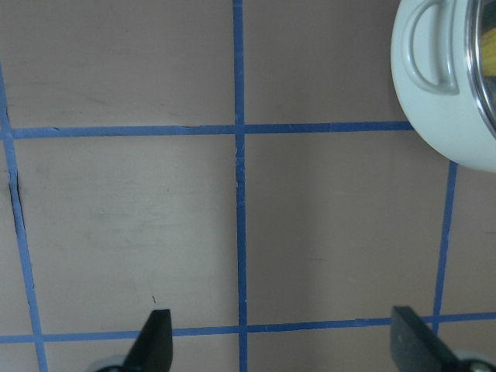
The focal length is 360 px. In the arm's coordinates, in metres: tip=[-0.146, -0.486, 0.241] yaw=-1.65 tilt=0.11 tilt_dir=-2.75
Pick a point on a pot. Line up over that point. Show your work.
Pot: pixel (441, 115)
Going straight down, the gripper lands at: (250, 195)
Error right in the image ≈ 0.154 m
Error up in the image ≈ 0.086 m
Image right, in the arm's axes = (cos(yaw), sin(yaw)) = (cos(-1.65), sin(-1.65)) = (-0.079, -0.997)
Image up, in the arm's axes = (-sin(yaw), cos(yaw)) = (0.997, -0.079)
Move = error right × image right + error up × image up = 0.154 × (-0.079, -0.997) + 0.086 × (0.997, -0.079) = (0.074, -0.160) m
Target = tip + move = (-0.146, -0.486) + (0.074, -0.160) = (-0.072, -0.646) m
Length of the move = √(0.074² + (-0.160)²) = 0.176 m
Lined up before moving (within 0.02 m)? 0.176 ≥ 0.02, so no
